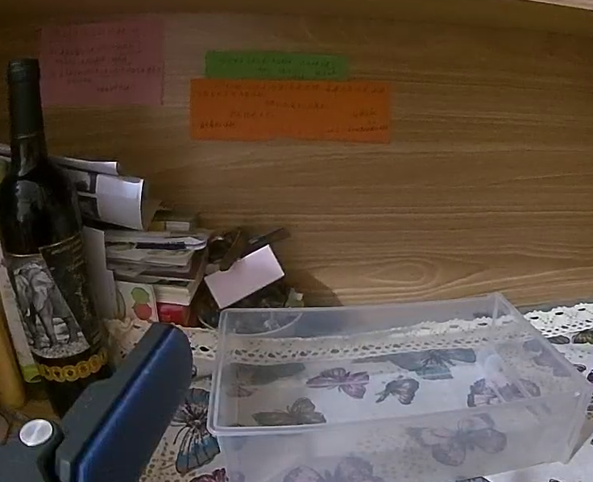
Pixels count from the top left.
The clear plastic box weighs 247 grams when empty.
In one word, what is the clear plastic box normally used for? Storage
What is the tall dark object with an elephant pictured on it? A wine bottle
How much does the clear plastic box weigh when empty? 247 grams
Between the point at x=271, y=403 and the dark wine bottle at x=39, y=230, which is further from where the shot was taken? the point at x=271, y=403
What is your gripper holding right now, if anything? My gripper doesn't appear to be holding anything.
